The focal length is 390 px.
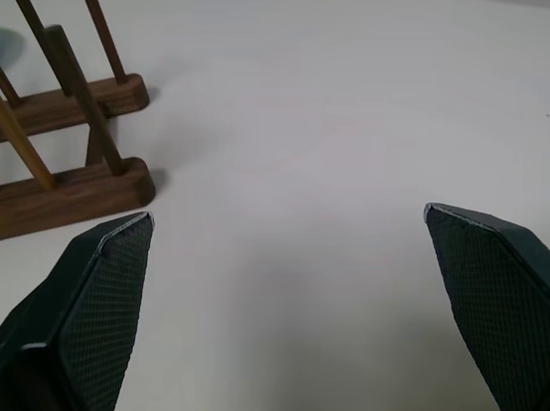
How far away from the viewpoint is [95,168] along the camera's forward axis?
20.1 cm

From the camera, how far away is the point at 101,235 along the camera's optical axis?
0.075 metres

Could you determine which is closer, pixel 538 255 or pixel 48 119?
pixel 538 255

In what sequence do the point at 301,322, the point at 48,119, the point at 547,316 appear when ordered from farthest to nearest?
the point at 48,119
the point at 301,322
the point at 547,316

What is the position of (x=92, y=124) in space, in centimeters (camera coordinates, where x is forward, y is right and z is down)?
(17.8, -8.5, -3.8)

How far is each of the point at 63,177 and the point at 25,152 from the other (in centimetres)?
2.8

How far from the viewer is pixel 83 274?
0.064 meters

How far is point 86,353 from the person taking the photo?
62 millimetres

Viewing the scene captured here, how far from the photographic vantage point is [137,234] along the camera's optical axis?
0.090 m

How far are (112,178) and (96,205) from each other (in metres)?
0.017

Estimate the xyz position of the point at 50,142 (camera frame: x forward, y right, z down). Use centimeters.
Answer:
(25.3, -15.0, -4.2)

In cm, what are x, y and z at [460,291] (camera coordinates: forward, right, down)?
(8.8, 4.0, 1.9)

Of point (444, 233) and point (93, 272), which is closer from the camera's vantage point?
point (93, 272)

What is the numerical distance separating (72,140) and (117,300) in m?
0.213

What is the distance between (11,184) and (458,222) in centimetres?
21.2

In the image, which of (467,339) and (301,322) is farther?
(301,322)

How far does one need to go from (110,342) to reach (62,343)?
0.054 ft

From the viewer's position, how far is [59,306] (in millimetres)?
59

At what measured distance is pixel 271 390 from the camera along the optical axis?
0.449ft

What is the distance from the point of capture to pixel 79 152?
0.796ft

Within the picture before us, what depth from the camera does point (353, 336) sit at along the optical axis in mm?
144

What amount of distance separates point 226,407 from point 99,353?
0.266 feet

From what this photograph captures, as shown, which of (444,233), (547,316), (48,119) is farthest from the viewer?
(48,119)
